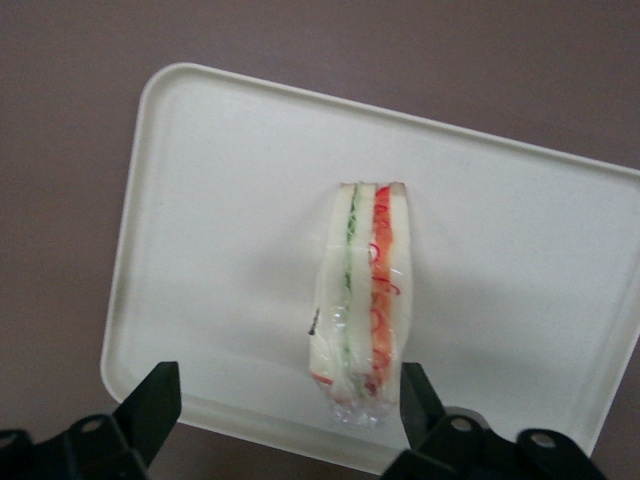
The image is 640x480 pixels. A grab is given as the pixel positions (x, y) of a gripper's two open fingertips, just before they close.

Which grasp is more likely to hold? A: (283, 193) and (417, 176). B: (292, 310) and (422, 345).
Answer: B

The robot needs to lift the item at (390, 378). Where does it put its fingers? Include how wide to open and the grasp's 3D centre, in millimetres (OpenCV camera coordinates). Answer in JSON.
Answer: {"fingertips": [[299, 293], [425, 309]], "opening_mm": 79, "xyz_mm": [25, 35, 244]}

